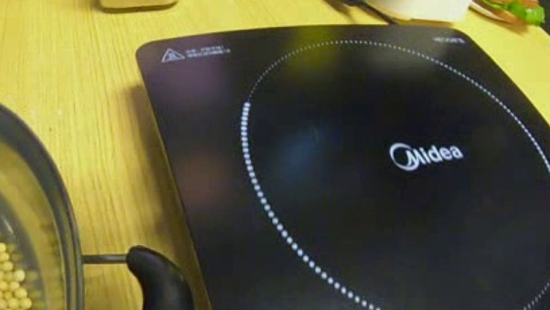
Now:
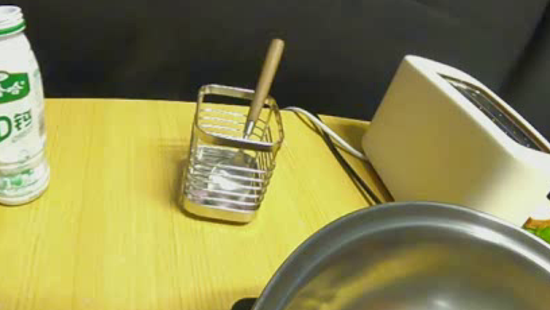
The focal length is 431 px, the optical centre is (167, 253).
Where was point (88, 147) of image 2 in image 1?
out of view
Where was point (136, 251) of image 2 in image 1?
[56, 53]
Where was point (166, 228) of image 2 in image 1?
[86, 26]
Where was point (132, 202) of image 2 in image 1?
[51, 14]
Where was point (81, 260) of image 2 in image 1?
[3, 72]
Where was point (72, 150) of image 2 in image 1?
out of view
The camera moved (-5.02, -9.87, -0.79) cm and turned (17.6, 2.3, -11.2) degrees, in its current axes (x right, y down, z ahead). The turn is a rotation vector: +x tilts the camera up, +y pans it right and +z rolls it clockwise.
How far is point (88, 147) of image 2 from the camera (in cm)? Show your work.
In image 1: out of view, so can't triangulate
Estimated depth ~ 46.5 cm
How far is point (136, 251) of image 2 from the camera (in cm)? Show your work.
In image 1: (56, 53)
Lens distortion: too large to triangulate
Estimated depth ~ 36.1 cm
